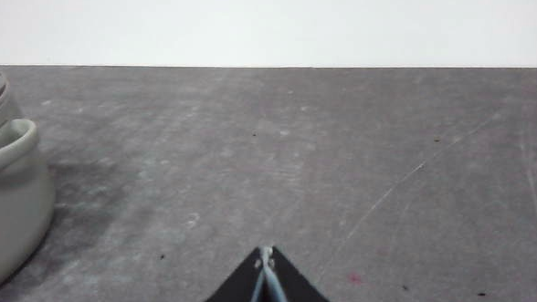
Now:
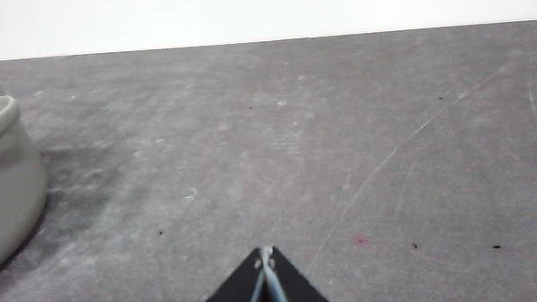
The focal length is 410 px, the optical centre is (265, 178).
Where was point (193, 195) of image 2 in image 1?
[194, 221]
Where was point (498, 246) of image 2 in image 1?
[483, 294]
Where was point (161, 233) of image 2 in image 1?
[162, 257]
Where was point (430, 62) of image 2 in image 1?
[428, 103]
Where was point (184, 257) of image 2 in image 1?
[184, 283]
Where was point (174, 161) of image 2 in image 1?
[178, 185]
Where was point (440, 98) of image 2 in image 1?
[436, 141]
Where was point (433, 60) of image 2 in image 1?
[431, 101]
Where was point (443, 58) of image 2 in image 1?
[441, 100]
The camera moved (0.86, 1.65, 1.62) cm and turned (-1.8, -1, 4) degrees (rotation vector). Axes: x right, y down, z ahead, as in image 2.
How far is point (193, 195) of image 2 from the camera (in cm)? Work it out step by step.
In image 1: (194, 221)
Lens distortion: small
Without the rotation = (194, 221) rotated by (1.8, 1, -4) degrees = (204, 212)
Shift in y = 212 - 195 = 17 px
Pixels from centre = 212 - 178 = 34 px
Depth = (focal length × move down - pixels from centre × move ahead) / shift = (410 × 1.65 - 34 × 1.62) / 17 = (676.5 - 55.08) / 17 = 621.42 / 17 = 36.6 cm
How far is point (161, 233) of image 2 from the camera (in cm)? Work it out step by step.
In image 1: (162, 257)
Lens distortion: small
Without the rotation = (162, 257) rotated by (1.8, 1, -4) degrees = (175, 250)
Shift in y = 250 - 233 = 17 px
Pixels from centre = 250 - 178 = 72 px
Depth = (focal length × move down - pixels from centre × move ahead) / shift = (410 × 1.65 - 72 × 1.62) / 17 = (676.5 - 116.64) / 17 = 559.86 / 17 = 32.9 cm
